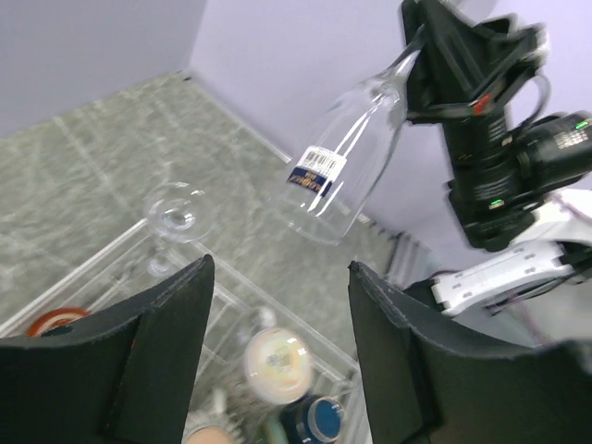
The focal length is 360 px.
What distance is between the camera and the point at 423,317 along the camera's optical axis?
0.088 metres

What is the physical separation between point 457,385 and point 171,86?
36.71 inches

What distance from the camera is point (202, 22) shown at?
2.806 ft

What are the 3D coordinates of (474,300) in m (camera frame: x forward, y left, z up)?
(0.598, -0.300, -0.126)

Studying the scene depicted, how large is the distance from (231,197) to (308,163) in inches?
22.13

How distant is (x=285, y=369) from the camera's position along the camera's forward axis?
0.418 metres

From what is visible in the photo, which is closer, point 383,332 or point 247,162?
point 383,332

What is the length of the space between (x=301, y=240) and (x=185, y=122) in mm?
369

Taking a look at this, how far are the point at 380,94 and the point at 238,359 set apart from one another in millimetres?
334

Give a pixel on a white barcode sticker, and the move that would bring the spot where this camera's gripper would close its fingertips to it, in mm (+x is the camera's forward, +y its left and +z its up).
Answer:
(313, 174), offset (48, -16, 45)

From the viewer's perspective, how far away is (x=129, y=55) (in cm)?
72.5

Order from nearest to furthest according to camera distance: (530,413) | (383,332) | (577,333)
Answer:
(530,413)
(383,332)
(577,333)

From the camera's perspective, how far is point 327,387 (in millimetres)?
609

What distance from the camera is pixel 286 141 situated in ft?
3.101

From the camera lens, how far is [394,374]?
8.3 centimetres

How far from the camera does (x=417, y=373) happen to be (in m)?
0.068

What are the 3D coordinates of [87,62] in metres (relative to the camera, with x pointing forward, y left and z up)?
(0.641, 0.371, 0.290)

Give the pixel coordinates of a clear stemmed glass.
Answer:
[344, 153]

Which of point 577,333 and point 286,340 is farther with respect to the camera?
point 577,333
